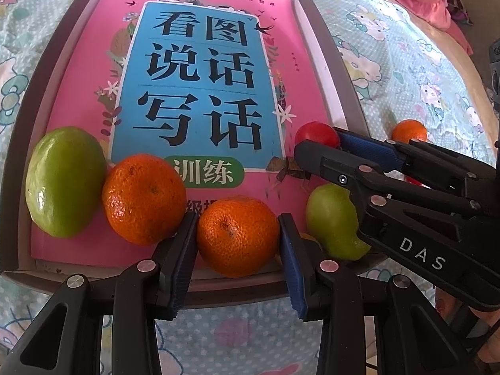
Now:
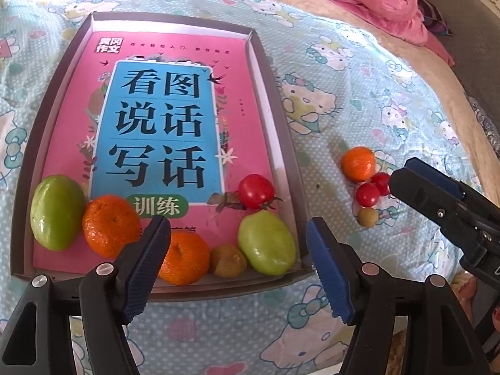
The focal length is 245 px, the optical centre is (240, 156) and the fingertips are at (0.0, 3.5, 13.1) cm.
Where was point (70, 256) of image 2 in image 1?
[83, 245]
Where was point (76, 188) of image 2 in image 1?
[93, 146]
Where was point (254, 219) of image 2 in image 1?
[329, 190]
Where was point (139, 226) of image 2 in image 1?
[184, 199]
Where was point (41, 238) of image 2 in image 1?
[40, 219]
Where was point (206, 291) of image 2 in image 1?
[265, 285]
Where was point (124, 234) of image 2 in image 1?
[168, 212]
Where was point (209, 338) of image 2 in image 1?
[265, 340]
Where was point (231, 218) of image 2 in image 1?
[294, 189]
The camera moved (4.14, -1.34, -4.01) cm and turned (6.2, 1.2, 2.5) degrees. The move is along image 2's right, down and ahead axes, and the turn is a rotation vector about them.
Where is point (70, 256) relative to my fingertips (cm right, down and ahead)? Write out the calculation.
In image 1: (83, 245)
Lens distortion: too large to triangulate
Depth ≈ 13.7 cm
Right of the camera ≈ -12.5 cm
Down from the camera ≈ 7.4 cm
Offset = (right, down, depth) - fingertips = (-12.5, 7.4, 13.7) - (0.0, 3.5, 13.1) = (-12.5, 3.9, 0.6) cm
Between the fingers? no
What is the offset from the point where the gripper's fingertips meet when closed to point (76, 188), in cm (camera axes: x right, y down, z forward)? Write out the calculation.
In image 1: (93, 146)
Lens distortion: too large to triangulate
Depth ≈ 14.2 cm
Right of the camera ≈ -11.4 cm
Down from the camera ≈ 2.2 cm
Offset = (right, down, depth) - fingertips = (-11.4, 2.2, 14.2) - (0.0, 3.5, 13.1) = (-11.4, -1.3, 1.1) cm
Between the fingers? no
